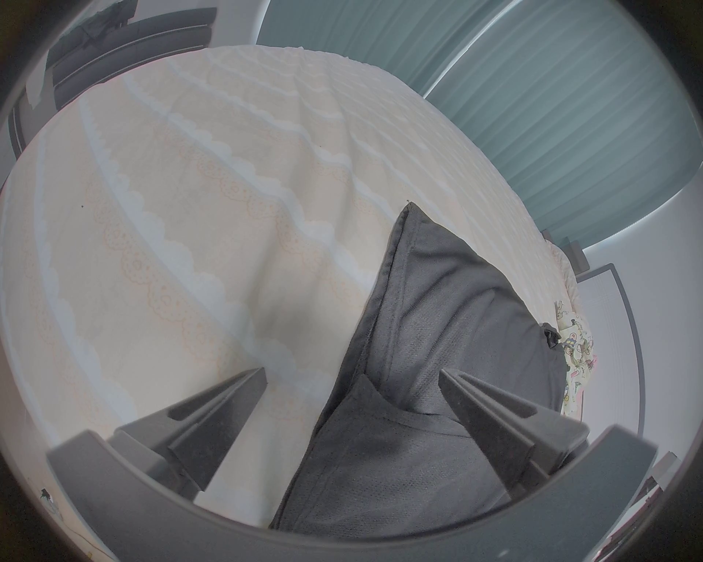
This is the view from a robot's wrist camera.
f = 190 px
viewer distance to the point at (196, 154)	10 cm
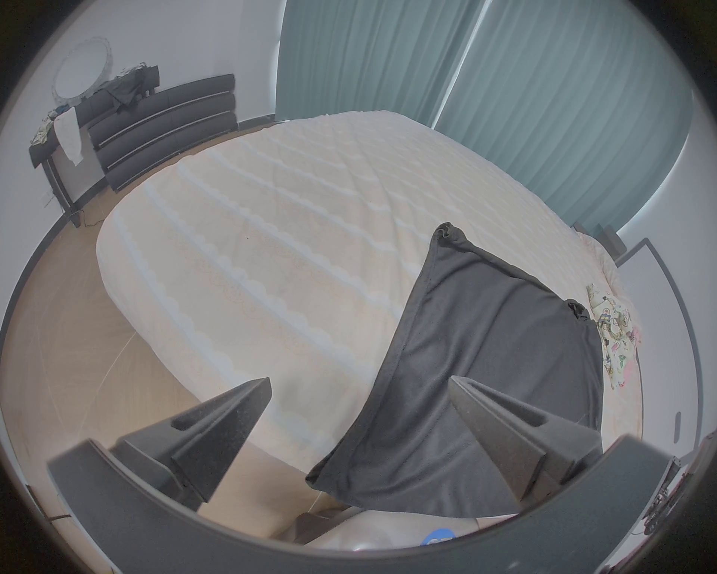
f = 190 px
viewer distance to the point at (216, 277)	19 cm
